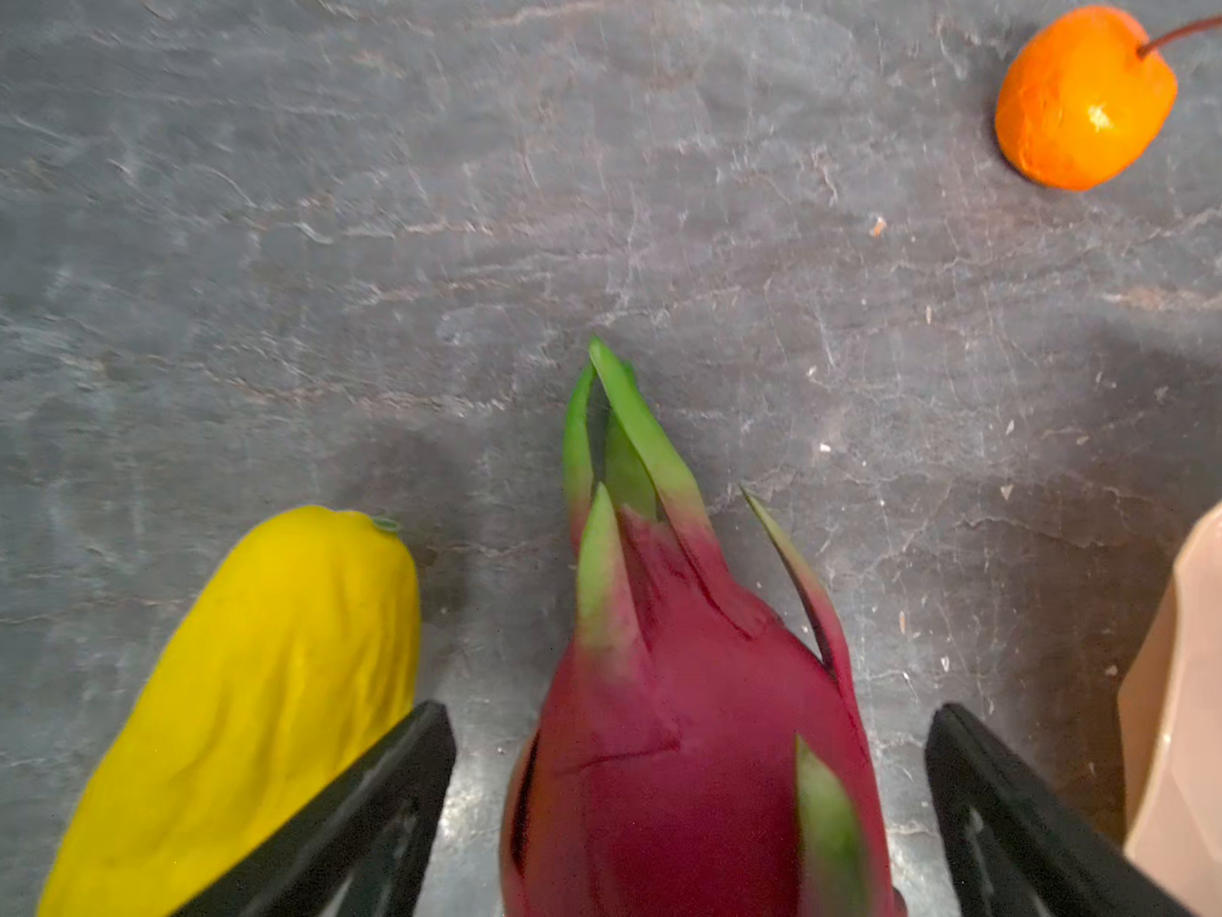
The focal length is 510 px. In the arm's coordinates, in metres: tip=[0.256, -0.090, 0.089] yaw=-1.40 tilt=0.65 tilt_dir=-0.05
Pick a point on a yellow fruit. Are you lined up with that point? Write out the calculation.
Yellow fruit: pixel (276, 689)
Where the gripper would land if it went straight down: (637, 647)
Error right in the image ≈ -0.085 m
Error up in the image ≈ 0.003 m
Image right, in the arm's axes = (cos(yaw), sin(yaw)) = (cos(-1.40), sin(-1.40)) = (0.170, -0.985)
Image up, in the arm's axes = (-sin(yaw), cos(yaw)) = (0.985, 0.170)
Move = error right × image right + error up × image up = -0.085 × (0.170, -0.985) + 0.003 × (0.985, 0.170) = (-0.011, 0.084) m
New position = tip + move = (0.256, -0.090) + (-0.011, 0.084) = (0.245, -0.006) m
Length of the move = √((-0.011)² + 0.084²) = 0.085 m
Lined up (within 0.02 m)? 0.085 ≥ 0.02, so no
